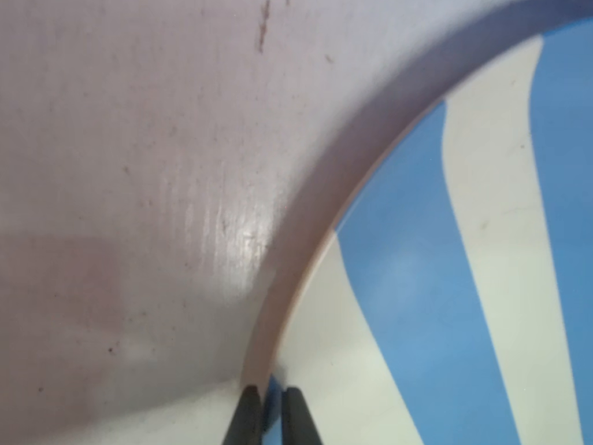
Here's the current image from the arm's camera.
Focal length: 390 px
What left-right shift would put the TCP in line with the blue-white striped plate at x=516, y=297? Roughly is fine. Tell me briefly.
Around 8 cm right.
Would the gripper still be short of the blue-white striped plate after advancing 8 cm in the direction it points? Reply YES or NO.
NO
